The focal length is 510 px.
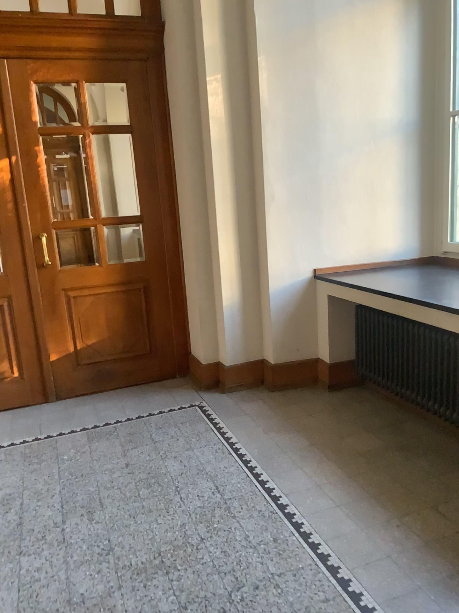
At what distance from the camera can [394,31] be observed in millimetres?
3770

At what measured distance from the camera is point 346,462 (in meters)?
2.93

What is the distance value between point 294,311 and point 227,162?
1.26 m

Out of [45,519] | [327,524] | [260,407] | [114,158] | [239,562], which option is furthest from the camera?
[114,158]

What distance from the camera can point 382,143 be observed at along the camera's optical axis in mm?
3926

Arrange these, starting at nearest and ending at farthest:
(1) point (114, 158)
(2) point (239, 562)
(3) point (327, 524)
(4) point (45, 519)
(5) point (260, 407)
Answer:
(2) point (239, 562)
(3) point (327, 524)
(4) point (45, 519)
(5) point (260, 407)
(1) point (114, 158)

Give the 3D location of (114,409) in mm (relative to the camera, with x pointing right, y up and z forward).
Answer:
(-871, -839, 3910)

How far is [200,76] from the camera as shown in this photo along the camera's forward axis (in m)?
3.71

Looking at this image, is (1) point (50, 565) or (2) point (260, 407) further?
(2) point (260, 407)

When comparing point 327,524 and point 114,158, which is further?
point 114,158

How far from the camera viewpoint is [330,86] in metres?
3.76

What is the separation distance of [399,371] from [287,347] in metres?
0.96

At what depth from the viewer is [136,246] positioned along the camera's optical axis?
14.0ft

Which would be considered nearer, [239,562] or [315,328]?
[239,562]

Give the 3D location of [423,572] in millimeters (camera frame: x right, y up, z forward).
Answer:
(791, -1106, 2074)

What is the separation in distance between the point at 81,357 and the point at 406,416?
2.57m

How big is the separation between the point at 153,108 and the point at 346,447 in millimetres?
2937

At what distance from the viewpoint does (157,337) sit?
4.45 metres

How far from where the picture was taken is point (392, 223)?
407 cm

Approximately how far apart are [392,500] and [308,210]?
2.17m

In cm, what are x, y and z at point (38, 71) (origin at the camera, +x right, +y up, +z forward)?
(-139, 166, 373)

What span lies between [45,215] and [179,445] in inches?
80.0

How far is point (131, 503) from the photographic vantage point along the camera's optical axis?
2670 mm
